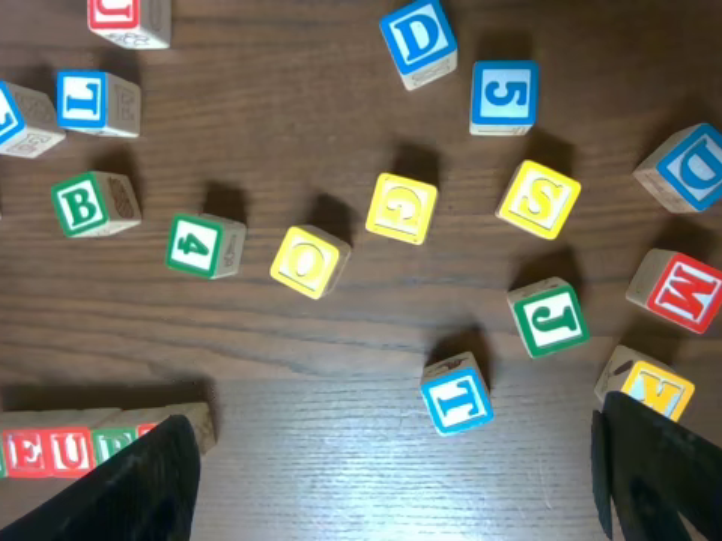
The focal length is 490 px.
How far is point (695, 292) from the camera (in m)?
0.23
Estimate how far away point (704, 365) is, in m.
0.26
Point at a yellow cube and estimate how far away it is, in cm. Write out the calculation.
Location: (403, 200)
Edges: (371, 200), (432, 217)
Apparent size = sqrt((432 - 371)**2 + (217 - 200)**2) = 63 px
Real size ~ 3.2 cm
Depth = focal length * real size / apparent size = 490 * 3.2 / 63 = 24.9 cm
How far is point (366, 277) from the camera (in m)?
0.28
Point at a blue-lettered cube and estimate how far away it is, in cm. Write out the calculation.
Location: (415, 30)
Edges: (391, 55), (451, 30)
Apparent size = sqrt((451 - 391)**2 + (55 - 30)**2) = 65 px
Real size ~ 3.1 cm
Depth = focal length * real size / apparent size = 490 * 3.1 / 65 = 23.4 cm
